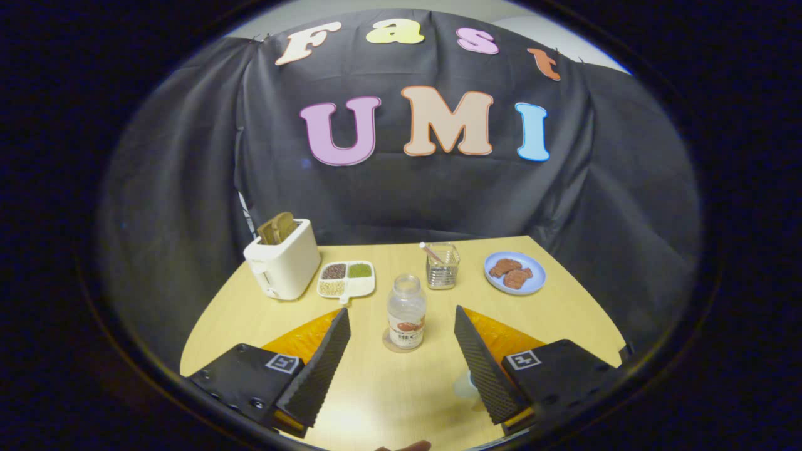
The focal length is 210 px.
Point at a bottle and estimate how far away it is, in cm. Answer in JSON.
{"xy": [406, 311], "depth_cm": 26.2}
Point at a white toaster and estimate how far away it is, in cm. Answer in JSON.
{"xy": [283, 258], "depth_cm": 37.9}
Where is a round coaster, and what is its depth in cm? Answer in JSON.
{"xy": [389, 344], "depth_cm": 34.2}
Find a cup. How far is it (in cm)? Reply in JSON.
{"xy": [465, 383], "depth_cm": 25.0}
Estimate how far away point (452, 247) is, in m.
0.51
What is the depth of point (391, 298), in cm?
27.3
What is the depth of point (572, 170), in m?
0.72
